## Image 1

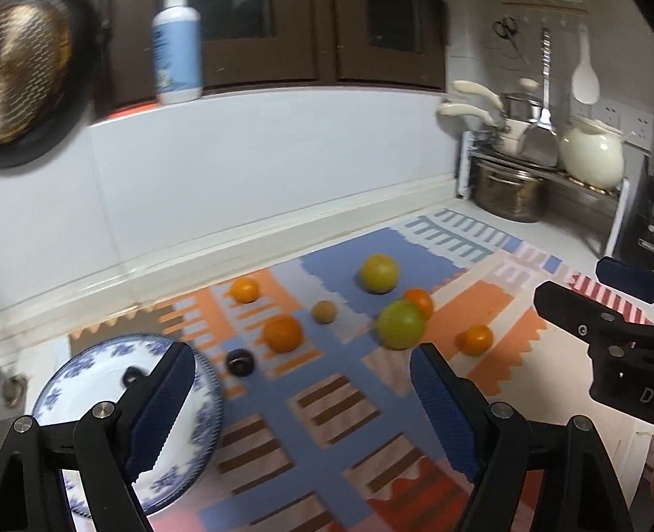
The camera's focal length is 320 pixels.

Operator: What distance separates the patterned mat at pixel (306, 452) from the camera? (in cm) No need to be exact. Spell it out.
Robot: Twenty-two centimetres
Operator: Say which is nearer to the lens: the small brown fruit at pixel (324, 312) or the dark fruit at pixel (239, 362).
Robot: The dark fruit
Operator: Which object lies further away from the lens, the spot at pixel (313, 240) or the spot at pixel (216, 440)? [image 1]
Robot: The spot at pixel (313, 240)
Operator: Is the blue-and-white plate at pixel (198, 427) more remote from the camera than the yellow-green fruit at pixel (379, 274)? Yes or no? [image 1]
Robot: No
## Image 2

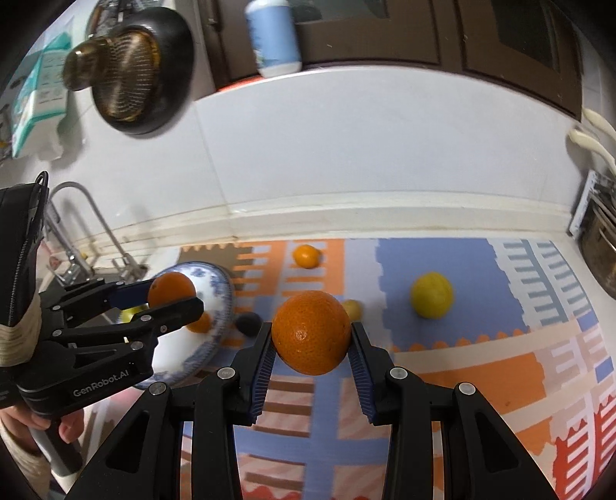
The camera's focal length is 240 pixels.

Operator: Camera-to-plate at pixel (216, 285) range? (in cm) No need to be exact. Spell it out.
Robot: Thirty-one centimetres
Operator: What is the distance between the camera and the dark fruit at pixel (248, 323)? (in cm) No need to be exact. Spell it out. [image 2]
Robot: Twenty-five centimetres
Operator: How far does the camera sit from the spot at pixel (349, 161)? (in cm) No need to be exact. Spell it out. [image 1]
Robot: Fifty-one centimetres
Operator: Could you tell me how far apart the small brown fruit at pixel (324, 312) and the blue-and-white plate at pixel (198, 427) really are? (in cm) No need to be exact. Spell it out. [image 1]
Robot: Eighteen centimetres
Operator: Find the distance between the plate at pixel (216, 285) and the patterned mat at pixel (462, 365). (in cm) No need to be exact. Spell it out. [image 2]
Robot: Thirty-two centimetres
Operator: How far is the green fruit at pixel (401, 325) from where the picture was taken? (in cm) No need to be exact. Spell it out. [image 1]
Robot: Twenty-nine centimetres
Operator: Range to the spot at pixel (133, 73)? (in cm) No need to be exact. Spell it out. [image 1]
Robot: Thirty-one centimetres
